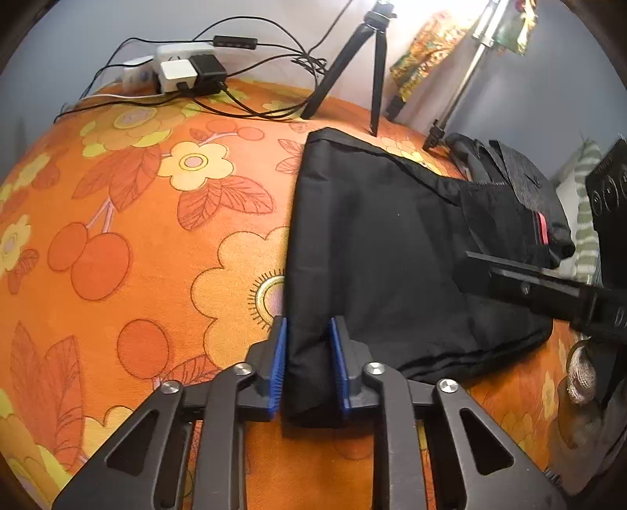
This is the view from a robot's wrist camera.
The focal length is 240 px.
When the point at (424, 295) and the orange flowered desk @ (129, 243) are compared by distance to the camera, the closer is the orange flowered desk @ (129, 243).
The point at (303, 388) lies at roughly 0.101 metres from the camera.
Looking through the camera, the point at (301, 322) is about 0.119 metres away.
In this image, the depth of the point at (298, 132) is roughly 0.241 metres.
Out of the point at (442, 250) and the point at (391, 89), the one further from the camera is the point at (391, 89).
